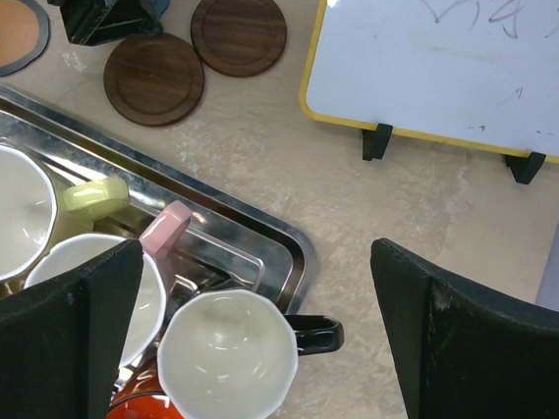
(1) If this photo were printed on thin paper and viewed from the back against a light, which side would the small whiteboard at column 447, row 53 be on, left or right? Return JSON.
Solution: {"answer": "left"}
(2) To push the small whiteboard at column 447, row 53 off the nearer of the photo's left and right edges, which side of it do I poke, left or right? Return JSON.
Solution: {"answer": "left"}
